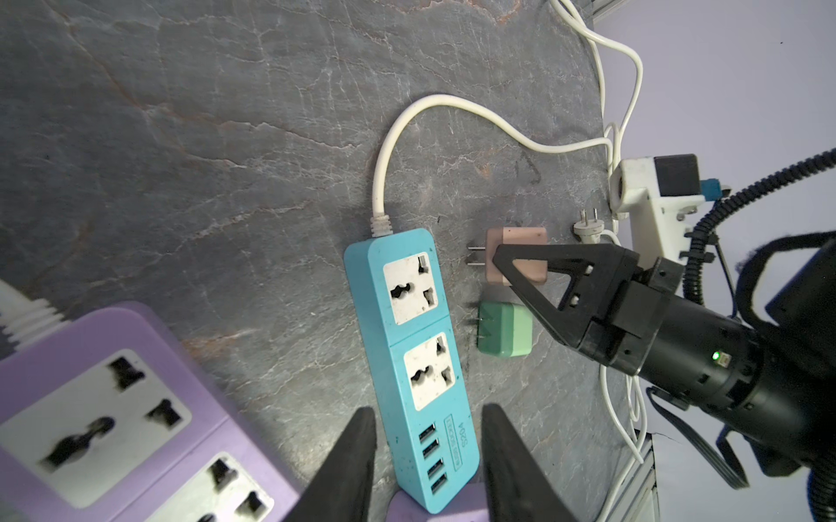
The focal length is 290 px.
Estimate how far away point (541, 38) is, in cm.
36.1
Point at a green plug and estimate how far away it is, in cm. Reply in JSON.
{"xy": [506, 321], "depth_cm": 23.7}
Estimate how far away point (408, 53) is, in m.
0.225
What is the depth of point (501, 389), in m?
0.267
